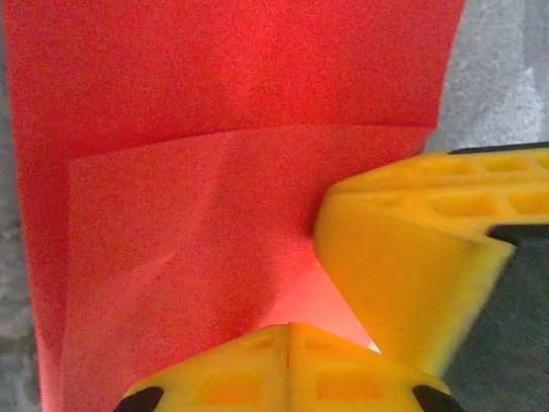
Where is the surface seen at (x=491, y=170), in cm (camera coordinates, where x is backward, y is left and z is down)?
(-8.9, -4.9, -0.8)

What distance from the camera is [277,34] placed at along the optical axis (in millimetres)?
66

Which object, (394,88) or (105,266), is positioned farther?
(394,88)

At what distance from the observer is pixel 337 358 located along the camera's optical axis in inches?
2.86

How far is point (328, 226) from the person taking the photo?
0.284 feet

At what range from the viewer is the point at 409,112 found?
0.100m

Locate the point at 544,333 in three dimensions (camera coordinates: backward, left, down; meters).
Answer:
(-0.061, -0.042, 0.020)

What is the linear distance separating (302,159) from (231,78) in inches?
0.98

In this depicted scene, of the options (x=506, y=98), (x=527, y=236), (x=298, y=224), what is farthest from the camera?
(x=506, y=98)

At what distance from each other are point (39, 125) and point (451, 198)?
0.228 feet

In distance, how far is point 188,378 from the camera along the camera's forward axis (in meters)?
0.067

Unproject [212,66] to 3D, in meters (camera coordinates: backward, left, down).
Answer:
(-0.061, 0.009, -0.021)

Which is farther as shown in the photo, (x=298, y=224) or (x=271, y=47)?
(x=298, y=224)

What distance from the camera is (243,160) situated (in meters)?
0.071

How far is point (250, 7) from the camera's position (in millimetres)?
61

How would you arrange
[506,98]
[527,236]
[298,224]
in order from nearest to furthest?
[527,236]
[298,224]
[506,98]

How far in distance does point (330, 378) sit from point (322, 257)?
2.7 cm

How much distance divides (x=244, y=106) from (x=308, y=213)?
1.25 inches

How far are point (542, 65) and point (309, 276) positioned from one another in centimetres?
12.0

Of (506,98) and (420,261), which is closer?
(420,261)

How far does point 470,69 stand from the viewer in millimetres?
111

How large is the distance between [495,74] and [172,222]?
0.112 m

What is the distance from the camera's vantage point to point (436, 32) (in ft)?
0.308
